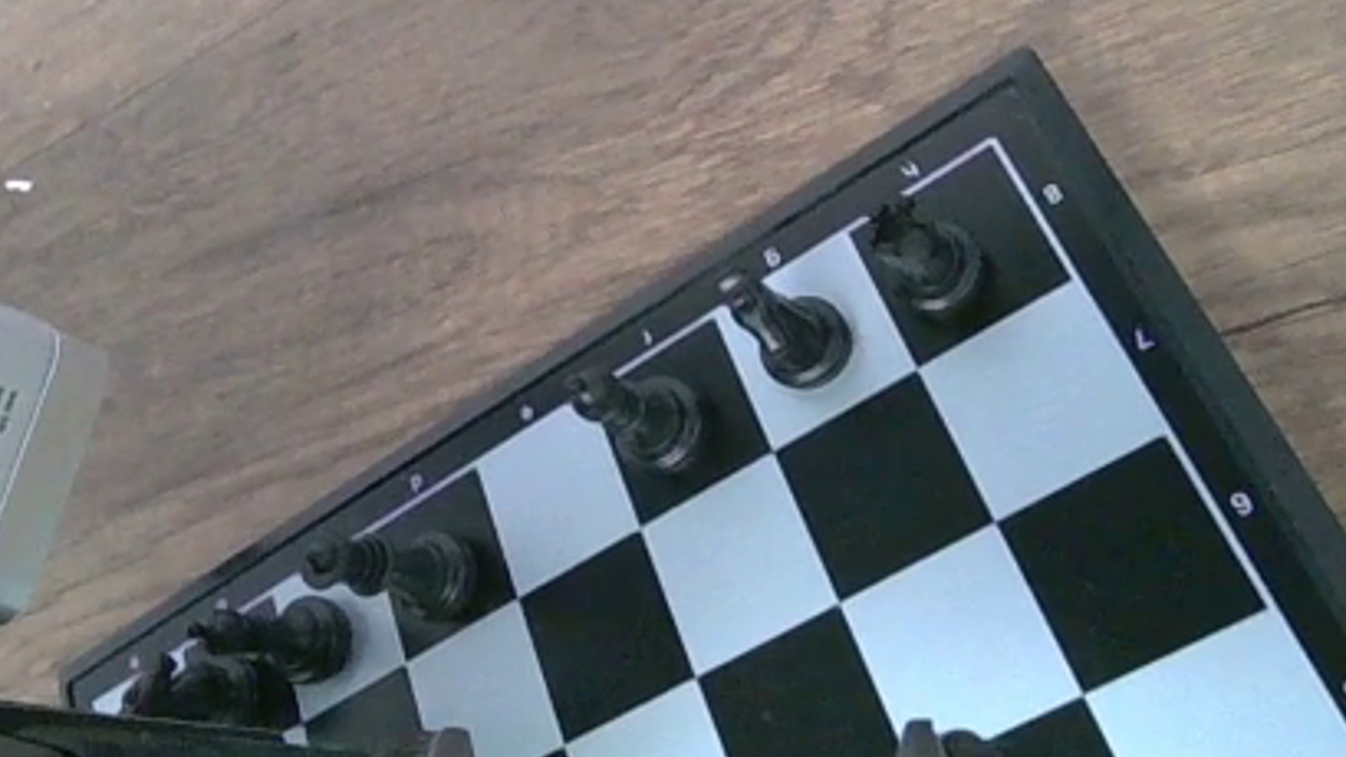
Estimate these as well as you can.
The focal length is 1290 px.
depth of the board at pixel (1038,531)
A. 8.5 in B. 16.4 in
A
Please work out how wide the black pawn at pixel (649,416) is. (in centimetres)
1.6 cm
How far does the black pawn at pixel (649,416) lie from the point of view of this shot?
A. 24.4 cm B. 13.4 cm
A
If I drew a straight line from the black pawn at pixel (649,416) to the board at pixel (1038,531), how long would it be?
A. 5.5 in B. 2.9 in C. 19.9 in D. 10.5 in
B
